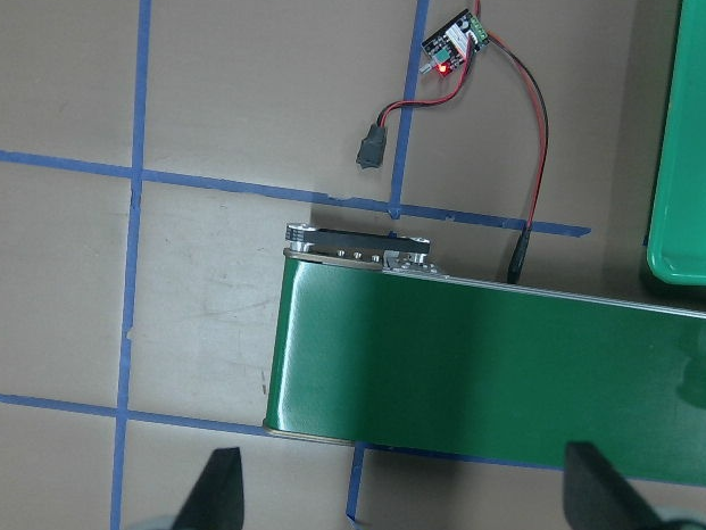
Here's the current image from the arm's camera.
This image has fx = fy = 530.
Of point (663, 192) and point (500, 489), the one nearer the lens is point (663, 192).
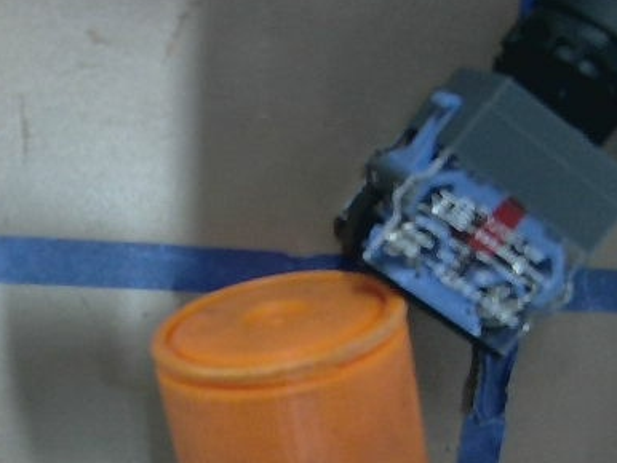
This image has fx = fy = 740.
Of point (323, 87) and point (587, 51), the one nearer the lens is point (587, 51).
